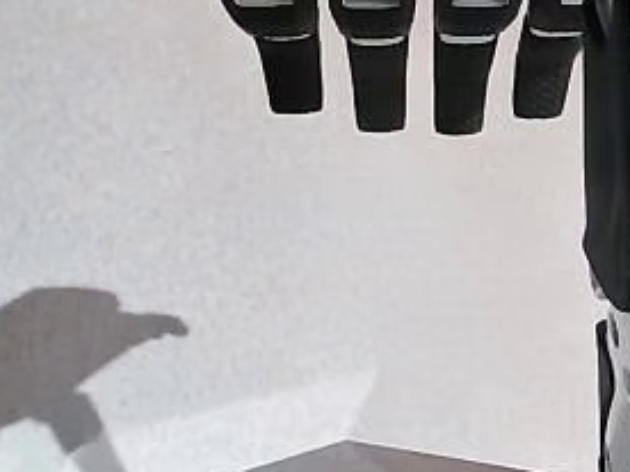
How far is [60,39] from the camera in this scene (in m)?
0.743

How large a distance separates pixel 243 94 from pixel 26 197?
9.52 inches

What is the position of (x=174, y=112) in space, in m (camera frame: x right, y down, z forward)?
(-0.139, -0.125, 0.769)

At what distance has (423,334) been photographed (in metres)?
0.816

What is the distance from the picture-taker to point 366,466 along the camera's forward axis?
2.023 ft

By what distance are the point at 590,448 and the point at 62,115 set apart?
680 mm

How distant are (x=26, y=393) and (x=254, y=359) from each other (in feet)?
0.624

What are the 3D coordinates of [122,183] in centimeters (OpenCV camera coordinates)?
(-17.6, -5.1, 72.5)

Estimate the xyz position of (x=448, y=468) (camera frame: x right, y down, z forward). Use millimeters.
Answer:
(99, 170, 550)

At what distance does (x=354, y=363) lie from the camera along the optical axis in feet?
2.528

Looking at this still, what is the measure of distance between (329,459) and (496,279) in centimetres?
32.7

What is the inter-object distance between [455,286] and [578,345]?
193 millimetres

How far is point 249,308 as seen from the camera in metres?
0.740

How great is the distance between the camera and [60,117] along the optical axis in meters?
0.718

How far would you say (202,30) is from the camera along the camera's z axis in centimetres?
81.3

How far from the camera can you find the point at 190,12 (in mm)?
813

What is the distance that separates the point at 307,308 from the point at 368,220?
0.426 ft

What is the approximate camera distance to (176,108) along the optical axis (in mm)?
772
